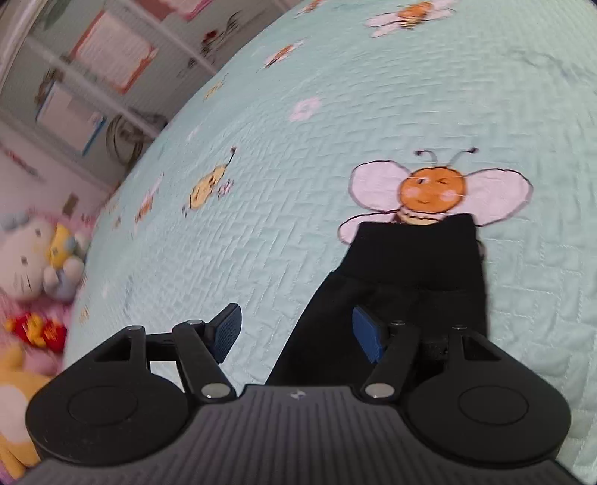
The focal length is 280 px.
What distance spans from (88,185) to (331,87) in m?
2.438

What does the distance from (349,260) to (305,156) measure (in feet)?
0.490

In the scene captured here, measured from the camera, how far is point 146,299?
0.398m

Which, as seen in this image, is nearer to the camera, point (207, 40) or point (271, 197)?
point (271, 197)

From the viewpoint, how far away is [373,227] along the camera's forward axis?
197 mm

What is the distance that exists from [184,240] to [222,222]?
0.311ft

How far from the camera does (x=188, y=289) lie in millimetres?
326

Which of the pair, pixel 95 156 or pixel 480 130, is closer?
pixel 480 130

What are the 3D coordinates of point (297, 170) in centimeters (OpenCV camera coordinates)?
(-0.3, -7.9, 29.2)

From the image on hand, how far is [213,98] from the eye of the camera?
28.24 inches

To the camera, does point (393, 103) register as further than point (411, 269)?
Yes

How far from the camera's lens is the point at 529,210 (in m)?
0.130

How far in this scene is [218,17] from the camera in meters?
1.366

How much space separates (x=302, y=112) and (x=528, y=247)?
31.3 centimetres

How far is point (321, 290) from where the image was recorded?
0.628 feet

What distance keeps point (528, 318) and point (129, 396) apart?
0.569 ft

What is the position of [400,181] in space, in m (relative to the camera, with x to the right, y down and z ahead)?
(0.078, -0.049, 0.204)

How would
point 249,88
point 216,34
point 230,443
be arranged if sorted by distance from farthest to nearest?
1. point 216,34
2. point 249,88
3. point 230,443

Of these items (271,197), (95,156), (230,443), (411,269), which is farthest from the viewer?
(95,156)

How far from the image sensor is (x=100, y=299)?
2.044 ft

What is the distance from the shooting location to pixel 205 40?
147.2cm

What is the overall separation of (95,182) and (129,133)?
58.1cm

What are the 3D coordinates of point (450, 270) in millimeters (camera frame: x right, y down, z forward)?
(91, 16, 150)
